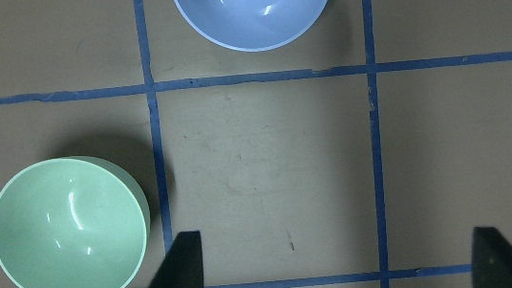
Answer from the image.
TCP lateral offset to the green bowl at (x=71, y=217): left: 10 inches
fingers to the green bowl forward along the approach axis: 12 inches
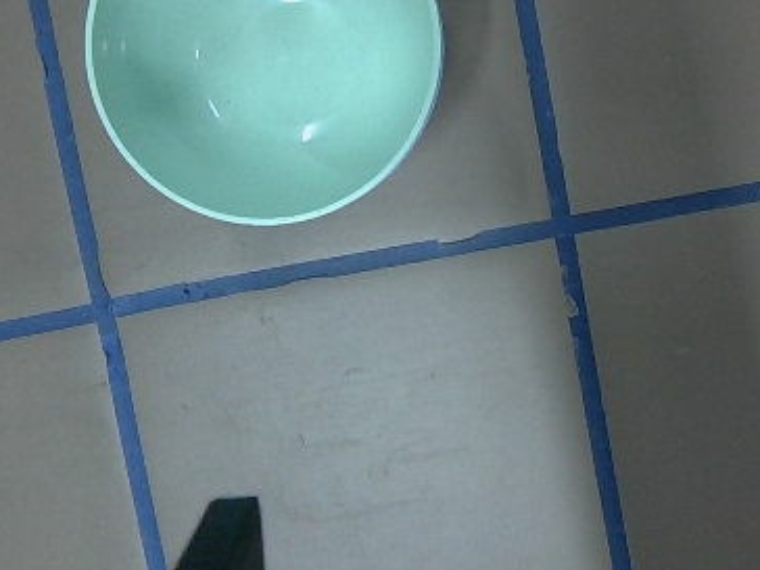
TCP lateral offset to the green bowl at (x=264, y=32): left: 4 inches
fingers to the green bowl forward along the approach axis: 13 inches
